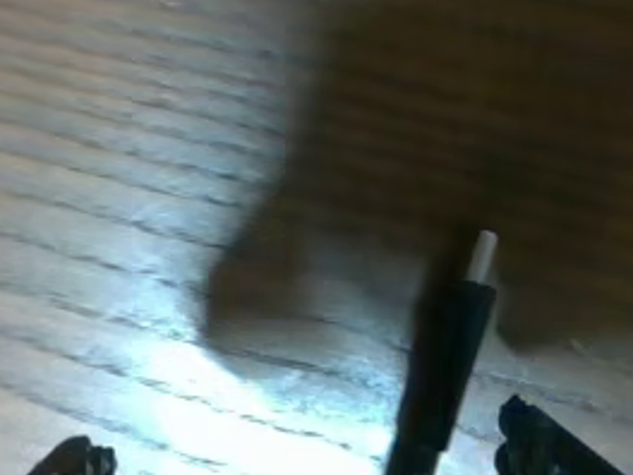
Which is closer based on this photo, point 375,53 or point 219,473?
point 375,53

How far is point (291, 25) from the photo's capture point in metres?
0.104

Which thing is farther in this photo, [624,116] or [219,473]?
[219,473]

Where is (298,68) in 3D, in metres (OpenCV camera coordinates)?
(-0.003, -0.023, 0.106)

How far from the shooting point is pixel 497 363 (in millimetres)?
112

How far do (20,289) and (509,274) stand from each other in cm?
7.4

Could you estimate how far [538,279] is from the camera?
4.27 inches

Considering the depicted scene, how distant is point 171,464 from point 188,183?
46mm

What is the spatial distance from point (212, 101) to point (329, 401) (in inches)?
1.88

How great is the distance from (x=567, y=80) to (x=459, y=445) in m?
0.054

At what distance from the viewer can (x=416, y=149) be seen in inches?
4.18

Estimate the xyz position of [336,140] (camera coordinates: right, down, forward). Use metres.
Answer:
(0.003, -0.013, 0.107)

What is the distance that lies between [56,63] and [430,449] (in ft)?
0.257

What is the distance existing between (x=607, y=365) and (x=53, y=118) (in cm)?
8.7

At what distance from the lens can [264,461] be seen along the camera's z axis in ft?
0.402

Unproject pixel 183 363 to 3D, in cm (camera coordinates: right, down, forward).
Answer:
(-2.1, 1.9, 12.0)

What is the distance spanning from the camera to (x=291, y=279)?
114 mm

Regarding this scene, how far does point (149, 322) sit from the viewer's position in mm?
119

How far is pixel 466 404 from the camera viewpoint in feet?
0.377

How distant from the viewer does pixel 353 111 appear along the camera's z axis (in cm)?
10.6
